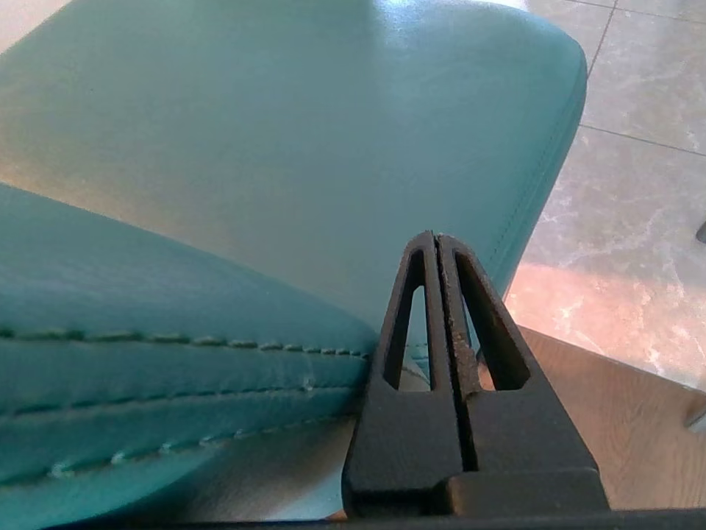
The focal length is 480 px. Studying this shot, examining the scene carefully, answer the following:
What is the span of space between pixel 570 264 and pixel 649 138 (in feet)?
1.480

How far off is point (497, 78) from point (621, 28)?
142.2 cm

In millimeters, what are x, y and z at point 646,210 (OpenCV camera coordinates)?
(637, -118, 966)

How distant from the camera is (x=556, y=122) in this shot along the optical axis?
0.272 metres

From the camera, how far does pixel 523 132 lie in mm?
265

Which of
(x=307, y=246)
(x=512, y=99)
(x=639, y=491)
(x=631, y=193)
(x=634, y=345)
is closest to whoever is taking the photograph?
(x=307, y=246)

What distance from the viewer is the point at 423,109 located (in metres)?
0.279

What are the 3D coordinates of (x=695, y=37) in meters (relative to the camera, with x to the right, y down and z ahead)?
(1.005, -0.668, 1.288)

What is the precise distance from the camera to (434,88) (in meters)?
0.288

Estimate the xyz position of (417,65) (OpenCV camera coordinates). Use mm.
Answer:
(42, -128, 301)

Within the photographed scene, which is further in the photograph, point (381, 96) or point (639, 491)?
point (639, 491)

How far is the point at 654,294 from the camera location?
852 mm

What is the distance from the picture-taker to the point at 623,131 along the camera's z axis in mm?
1106

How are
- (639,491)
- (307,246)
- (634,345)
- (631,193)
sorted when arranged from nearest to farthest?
(307,246) → (639,491) → (634,345) → (631,193)

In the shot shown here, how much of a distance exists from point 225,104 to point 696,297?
3.024ft

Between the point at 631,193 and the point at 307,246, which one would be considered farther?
the point at 631,193

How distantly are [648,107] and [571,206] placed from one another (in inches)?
16.72

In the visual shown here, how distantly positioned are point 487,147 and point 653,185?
37.80 inches

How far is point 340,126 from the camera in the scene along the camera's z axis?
27.8cm

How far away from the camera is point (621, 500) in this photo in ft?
2.192

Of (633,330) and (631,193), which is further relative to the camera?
(631,193)

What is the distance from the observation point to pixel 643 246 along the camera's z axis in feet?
3.008

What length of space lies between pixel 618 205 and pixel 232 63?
3.071 ft
